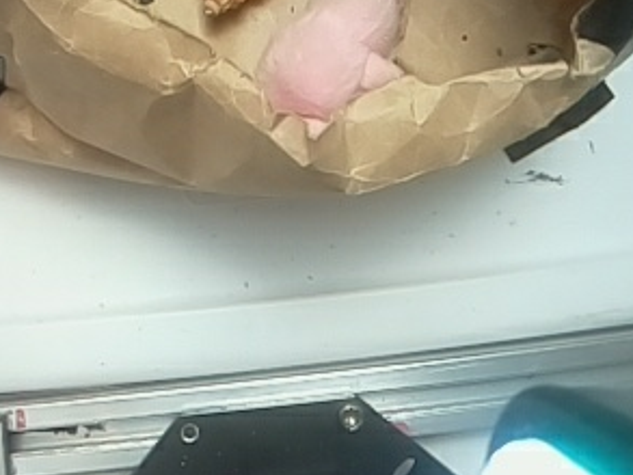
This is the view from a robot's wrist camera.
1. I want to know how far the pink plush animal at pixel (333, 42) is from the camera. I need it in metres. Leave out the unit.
0.257
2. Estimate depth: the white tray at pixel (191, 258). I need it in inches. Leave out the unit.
11.5
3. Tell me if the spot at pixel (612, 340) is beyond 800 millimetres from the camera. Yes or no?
No
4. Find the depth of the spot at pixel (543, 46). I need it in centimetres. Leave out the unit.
29.8
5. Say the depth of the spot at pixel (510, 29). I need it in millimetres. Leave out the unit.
298
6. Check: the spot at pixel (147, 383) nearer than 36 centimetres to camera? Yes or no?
Yes
